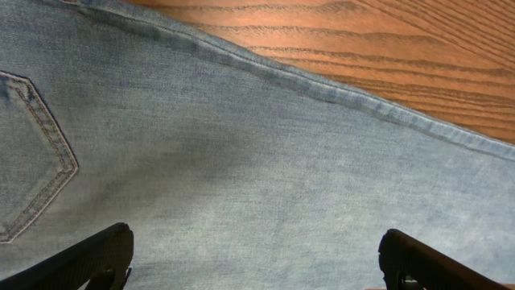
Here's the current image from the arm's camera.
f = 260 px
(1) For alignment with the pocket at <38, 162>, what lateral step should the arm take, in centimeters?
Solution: left 14.9 cm
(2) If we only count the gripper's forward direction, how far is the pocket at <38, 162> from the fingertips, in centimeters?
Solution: 8.1 cm
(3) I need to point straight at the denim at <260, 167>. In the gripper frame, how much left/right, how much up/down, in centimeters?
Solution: right 0.2 cm / down 4.0 cm
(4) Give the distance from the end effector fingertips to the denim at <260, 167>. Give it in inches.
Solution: 4.9 in
